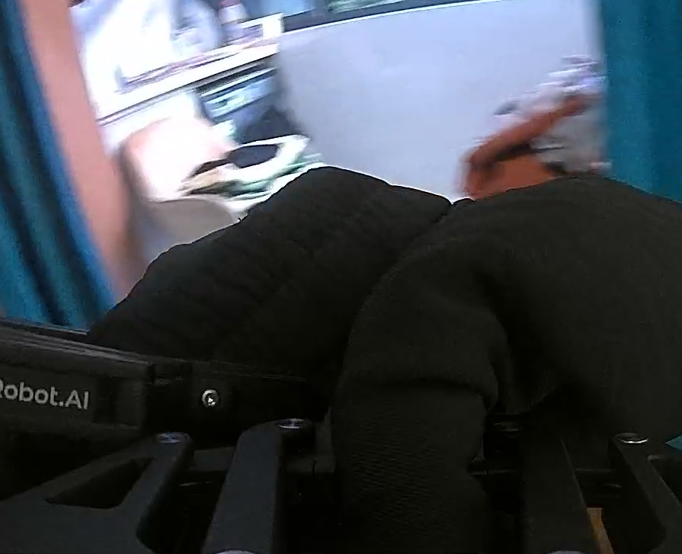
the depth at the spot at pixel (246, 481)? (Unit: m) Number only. 0.08
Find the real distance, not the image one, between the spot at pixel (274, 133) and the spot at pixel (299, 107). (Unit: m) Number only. 0.25
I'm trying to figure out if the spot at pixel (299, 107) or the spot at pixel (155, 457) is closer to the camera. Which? spot at pixel (155, 457)
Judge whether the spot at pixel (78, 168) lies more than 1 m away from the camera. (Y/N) Y.
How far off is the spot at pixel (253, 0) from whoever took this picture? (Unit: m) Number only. 2.55
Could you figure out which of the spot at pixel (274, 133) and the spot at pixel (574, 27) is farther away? spot at pixel (274, 133)
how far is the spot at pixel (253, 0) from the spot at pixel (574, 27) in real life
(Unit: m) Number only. 1.52
